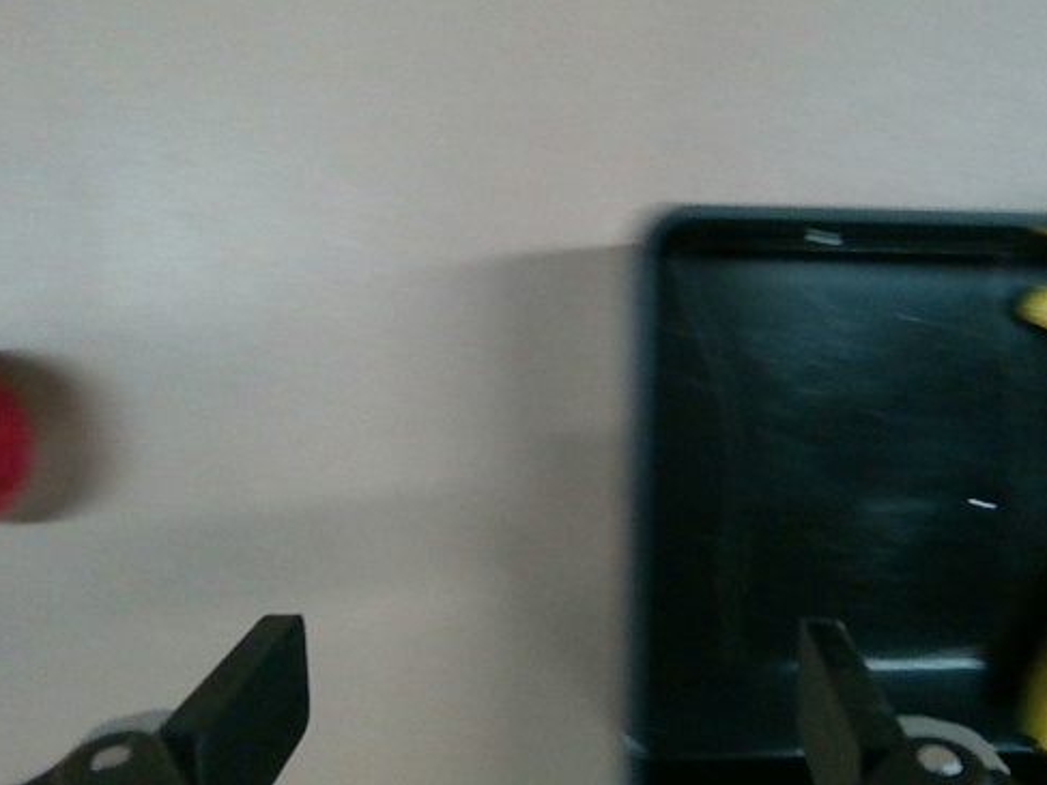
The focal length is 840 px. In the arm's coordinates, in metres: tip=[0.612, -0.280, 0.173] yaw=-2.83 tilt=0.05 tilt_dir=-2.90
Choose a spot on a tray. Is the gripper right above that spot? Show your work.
Tray: at (652, 532)
Spot straight below the gripper: (558, 462)
Gap right in the picture ≈ 0.039 m
Gap up in the picture ≈ -0.030 m
Picture right, in the arm's axes = (cos(yaw), sin(yaw)) = (cos(-2.83), sin(-2.83)) = (-0.952, -0.307)
Picture up, in the arm's axes = (-sin(yaw), cos(yaw)) = (0.307, -0.952)
Move = gap right * picture right + gap up * picture up = 0.039 * (-0.952, -0.307) + (-0.030) * (0.307, -0.952) = (-0.046, 0.017) m
New position = tip + move = (0.612, -0.280) + (-0.046, 0.017) = (0.566, -0.263) m
Distance to move = sqrt((-0.046)^2 + 0.017^2) = 0.049 m
Lined up (within 0.02 m)? 0.049 >= 0.02, so no
